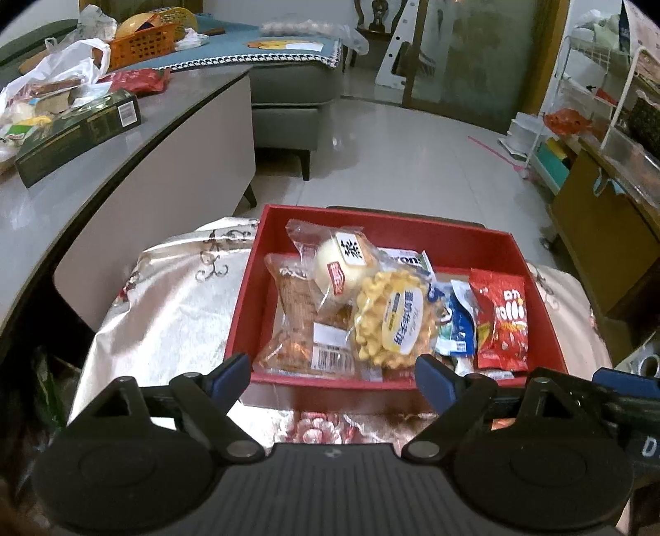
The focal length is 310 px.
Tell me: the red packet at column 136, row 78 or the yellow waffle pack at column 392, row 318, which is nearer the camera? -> the yellow waffle pack
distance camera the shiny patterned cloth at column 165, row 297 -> around 291 millimeters
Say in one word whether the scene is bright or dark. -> Bright
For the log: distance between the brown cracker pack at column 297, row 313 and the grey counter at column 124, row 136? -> around 322 millimeters
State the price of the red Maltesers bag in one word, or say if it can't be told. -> Unknown
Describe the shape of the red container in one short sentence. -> It is a rectangular, open-topped container.
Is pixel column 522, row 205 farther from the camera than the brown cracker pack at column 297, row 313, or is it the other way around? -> pixel column 522, row 205
